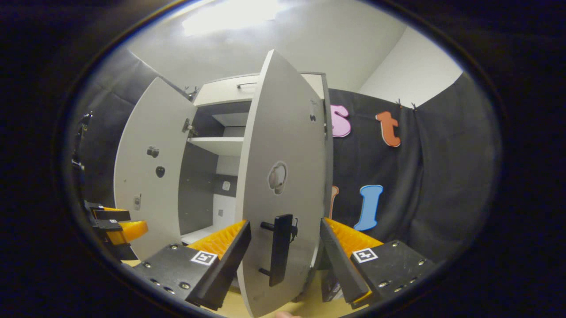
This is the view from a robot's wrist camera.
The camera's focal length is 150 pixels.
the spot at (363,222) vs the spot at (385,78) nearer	the spot at (363,222)
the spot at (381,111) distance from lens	71 cm
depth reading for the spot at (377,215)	65 cm
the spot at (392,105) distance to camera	70 cm
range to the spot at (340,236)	10 cm
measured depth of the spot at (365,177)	69 cm
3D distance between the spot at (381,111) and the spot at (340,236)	96 cm
